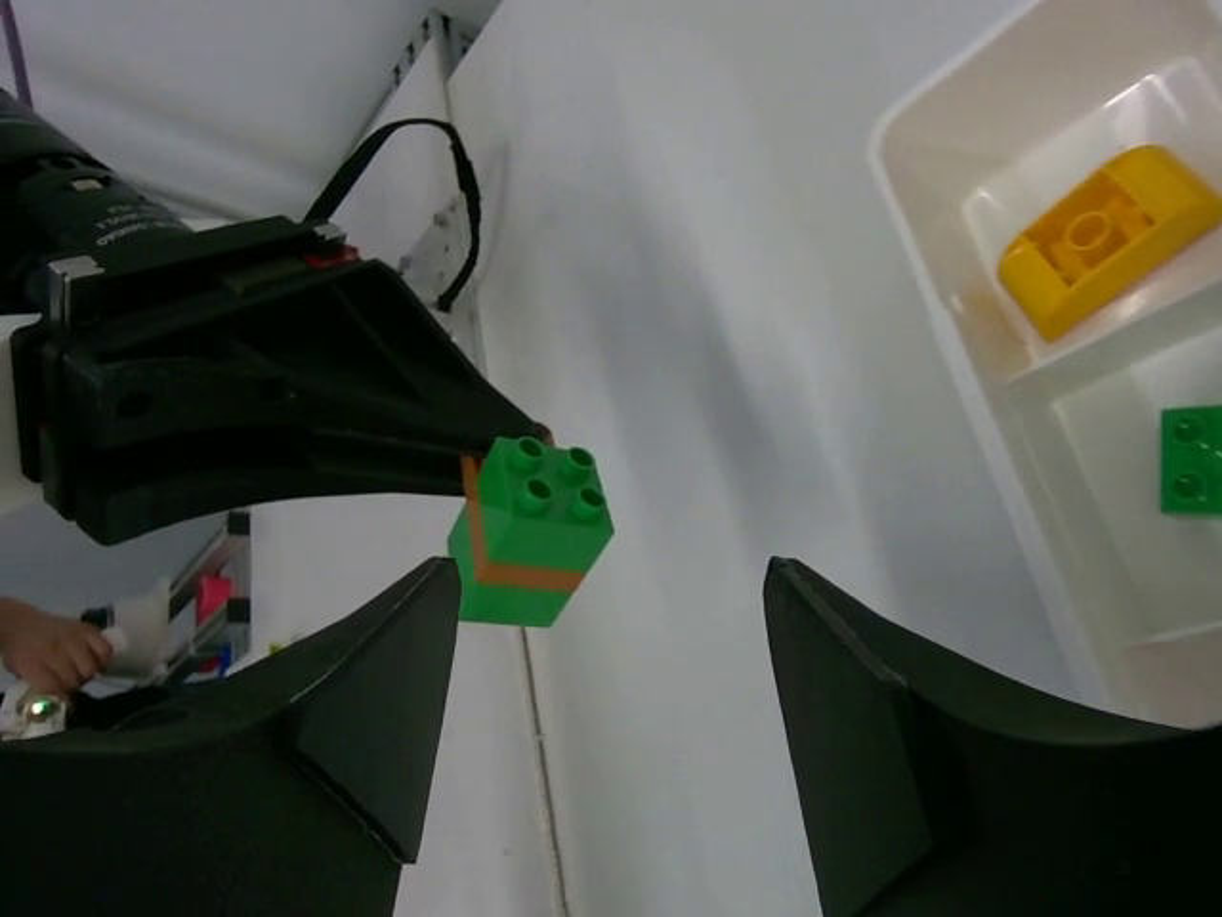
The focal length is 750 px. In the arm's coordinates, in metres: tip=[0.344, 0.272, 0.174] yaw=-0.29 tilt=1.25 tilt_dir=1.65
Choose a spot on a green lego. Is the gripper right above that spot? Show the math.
Green lego: at (1190, 428)
Going straight down, the gripper lands at: (985, 604)
Gap right in the image ~ 0.074 m
Gap up in the image ~ 0.047 m
Image right, in the arm's axes = (cos(yaw), sin(yaw)) = (cos(-0.29), sin(-0.29)) = (0.958, -0.286)
Image up, in the arm's axes = (-sin(yaw), cos(yaw)) = (0.286, 0.958)
Move = gap right * image right + gap up * image up = 0.074 * (0.958, -0.286) + 0.047 * (0.286, 0.958) = (0.084, 0.024) m
Target = tip + move = (0.344, 0.272) + (0.084, 0.024) = (0.428, 0.296) m
Length of the move = sqrt(0.084**2 + 0.024**2) = 0.087 m
Lined up (within 0.02 m)? 0.087 >= 0.02, so no
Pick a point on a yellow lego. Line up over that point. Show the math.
Yellow lego: at (1142, 209)
Going straight down, the gripper lands at: (985, 604)
Gap right in the image ~ 0.072 m
Gap up in the image ~ 0.118 m
Image right, in the arm's axes = (cos(yaw), sin(yaw)) = (cos(-0.29), sin(-0.29)) = (0.958, -0.286)
Image up, in the arm's axes = (-sin(yaw), cos(yaw)) = (0.286, 0.958)
Move = gap right * image right + gap up * image up = 0.072 * (0.958, -0.286) + 0.118 * (0.286, 0.958) = (0.103, 0.092) m
Target = tip + move = (0.344, 0.272) + (0.103, 0.092) = (0.447, 0.364) m
Length of the move = sqrt(0.103**2 + 0.092**2) = 0.138 m
Lined up already (within 0.02 m)? 0.138 >= 0.02, so no
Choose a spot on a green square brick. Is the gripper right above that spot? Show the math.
Green square brick: at (545, 511)
Going straight down, the gripper lands at: (985, 604)
Gap right in the image ~ -0.048 m
Gap up in the image ~ 0.022 m
Image right, in the arm's axes = (cos(yaw), sin(yaw)) = (cos(-0.29), sin(-0.29)) = (0.958, -0.286)
Image up, in the arm's axes = (-sin(yaw), cos(yaw)) = (0.286, 0.958)
Move = gap right * image right + gap up * image up = -0.048 * (0.958, -0.286) + 0.022 * (0.286, 0.958) = (-0.040, 0.035) m
Target = tip + move = (0.344, 0.272) + (-0.040, 0.035) = (0.304, 0.307) m
Length of the move = sqrt((-0.040)**2 + 0.035**2) = 0.053 m
Lined up (within 0.02 m)? 0.053 >= 0.02, so no
